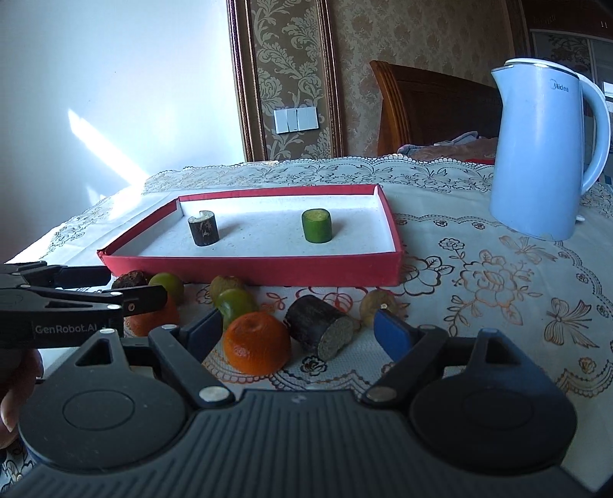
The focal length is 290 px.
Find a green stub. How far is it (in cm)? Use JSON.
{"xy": [315, 226], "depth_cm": 30.1}
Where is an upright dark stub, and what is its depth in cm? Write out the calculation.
Position in the image: (203, 228)
Edge pixels: (190, 231), (217, 225)
Size in pixels = sqrt((217 - 190)**2 + (231 - 225)**2) = 28 px
Physical size ~ 3.4 cm
Distance from the camera = focal length * physical size / size in pixels = 290 * 3.4 / 28 = 35.2 cm
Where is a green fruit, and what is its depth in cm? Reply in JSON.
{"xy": [236, 301], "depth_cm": 20.0}
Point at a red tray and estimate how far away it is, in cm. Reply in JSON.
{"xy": [248, 264], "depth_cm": 23.7}
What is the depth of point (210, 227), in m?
0.333
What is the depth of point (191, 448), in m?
0.038
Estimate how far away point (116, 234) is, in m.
0.409
